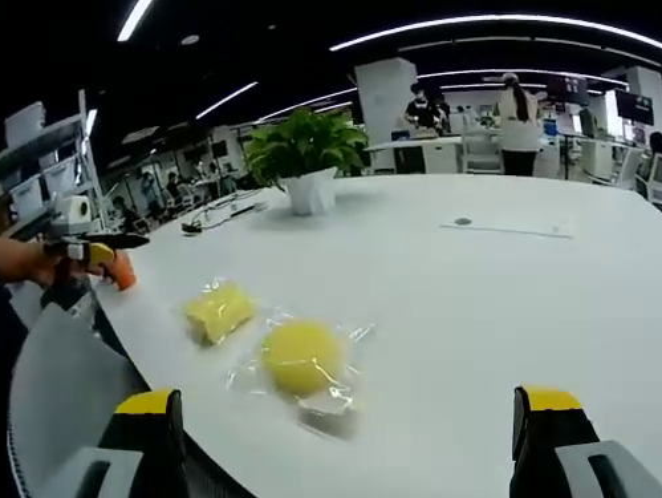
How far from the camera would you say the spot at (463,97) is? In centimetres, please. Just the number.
503

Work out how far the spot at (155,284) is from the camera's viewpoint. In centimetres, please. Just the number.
62

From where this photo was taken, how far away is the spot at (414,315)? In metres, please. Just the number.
0.33

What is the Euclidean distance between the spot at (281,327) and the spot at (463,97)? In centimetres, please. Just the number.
656

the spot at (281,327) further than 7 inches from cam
yes

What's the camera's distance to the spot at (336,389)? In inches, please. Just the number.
10

